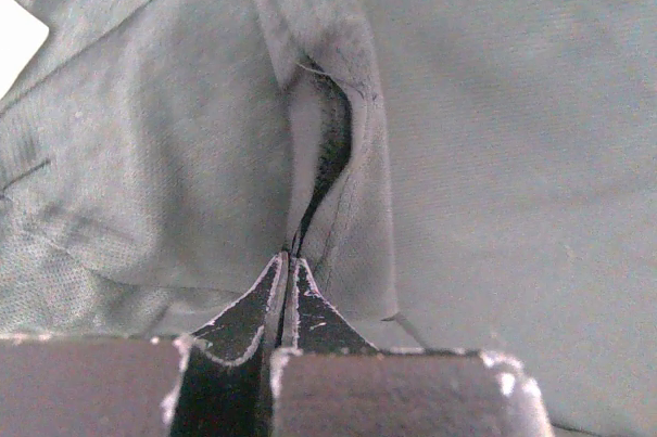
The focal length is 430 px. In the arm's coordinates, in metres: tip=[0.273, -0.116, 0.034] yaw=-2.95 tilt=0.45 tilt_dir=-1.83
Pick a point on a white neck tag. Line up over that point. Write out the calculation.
White neck tag: pixel (1, 35)
Spot straight below the gripper: (282, 236)
Error right in the image ≈ -0.081 m
Error up in the image ≈ 0.074 m
Image right, in the arm's axes = (cos(yaw), sin(yaw)) = (cos(-2.95), sin(-2.95)) = (-0.982, -0.190)
Image up, in the arm's axes = (-sin(yaw), cos(yaw)) = (0.190, -0.982)
Move = error right × image right + error up × image up = -0.081 × (-0.982, -0.190) + 0.074 × (0.190, -0.982) = (0.094, -0.057) m
Goal = tip + move = (0.273, -0.116) + (0.094, -0.057) = (0.367, -0.173) m
Distance to move = √(0.094² + (-0.057)²) = 0.110 m
Lined up to begin with (within 0.02 m)? 0.110 ≥ 0.02, so no
